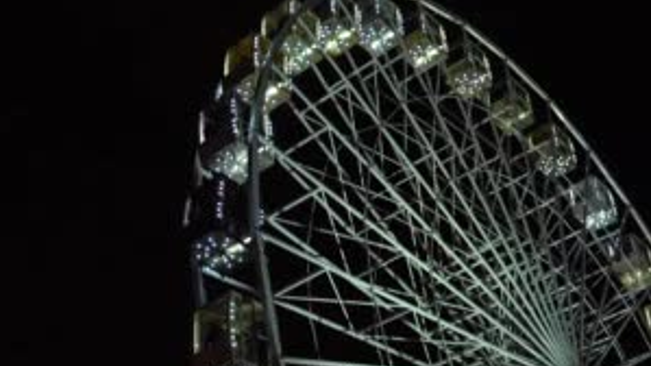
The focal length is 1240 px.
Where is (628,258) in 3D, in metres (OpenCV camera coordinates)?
(6.37, 1.58, 26.79)

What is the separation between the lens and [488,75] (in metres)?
26.0

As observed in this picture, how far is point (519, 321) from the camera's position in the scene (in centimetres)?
2066

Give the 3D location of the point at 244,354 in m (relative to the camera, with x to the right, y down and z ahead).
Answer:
(-1.21, 2.57, 18.69)

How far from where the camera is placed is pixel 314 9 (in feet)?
77.3

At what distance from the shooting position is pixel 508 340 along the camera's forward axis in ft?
68.7

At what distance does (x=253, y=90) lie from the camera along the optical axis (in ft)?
70.7

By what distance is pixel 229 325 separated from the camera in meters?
19.0

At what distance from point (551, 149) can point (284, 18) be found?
23.4 ft

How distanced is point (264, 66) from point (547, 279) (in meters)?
6.16

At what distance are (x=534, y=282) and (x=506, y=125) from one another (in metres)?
5.49

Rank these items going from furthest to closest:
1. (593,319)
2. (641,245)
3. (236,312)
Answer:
(641,245) > (593,319) > (236,312)

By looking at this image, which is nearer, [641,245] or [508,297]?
[508,297]

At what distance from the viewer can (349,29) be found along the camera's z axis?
2363cm

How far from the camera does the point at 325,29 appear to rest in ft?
76.2

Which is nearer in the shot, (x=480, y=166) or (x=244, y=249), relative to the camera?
(x=244, y=249)

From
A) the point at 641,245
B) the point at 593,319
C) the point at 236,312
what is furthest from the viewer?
the point at 641,245

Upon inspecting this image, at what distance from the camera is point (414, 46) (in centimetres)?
2503

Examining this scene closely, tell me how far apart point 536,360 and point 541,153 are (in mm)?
7473

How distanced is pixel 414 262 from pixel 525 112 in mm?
7377

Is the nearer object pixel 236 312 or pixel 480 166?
pixel 236 312

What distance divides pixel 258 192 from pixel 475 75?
8.18m

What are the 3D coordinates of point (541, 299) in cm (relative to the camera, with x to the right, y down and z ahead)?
(360, 195, 2118)
